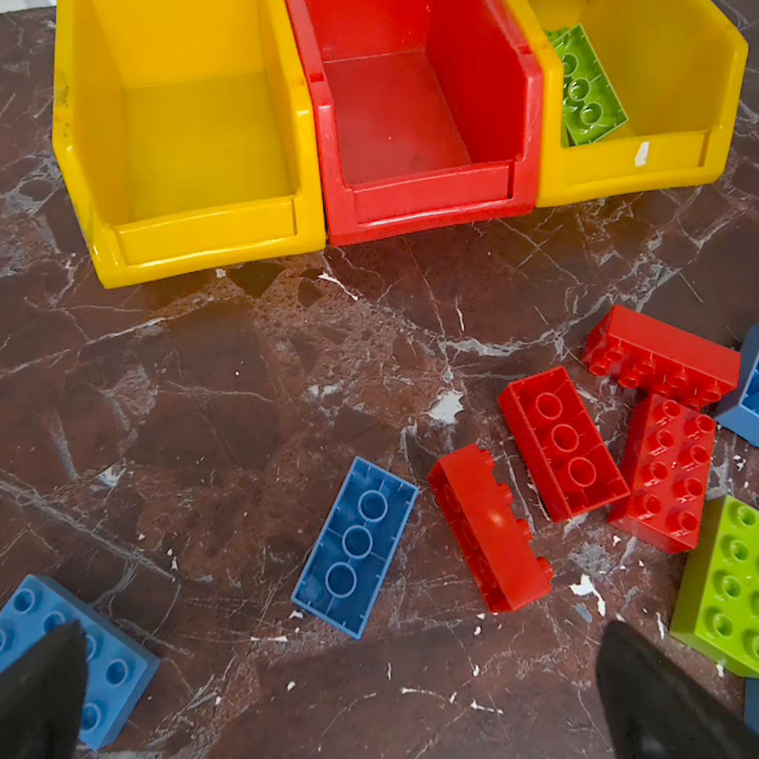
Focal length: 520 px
left or right the yellow bin at (x=182, y=108): Left
fingertip plane to the yellow bin at (x=182, y=108): 32.5 cm
side offset the blue lego at (x=355, y=546): Right: 0.7 cm
the yellow bin at (x=182, y=108) height off gripper centerline, wrist view: Up: 7.2 cm
depth to the blue lego at (x=355, y=546): 22.9 cm
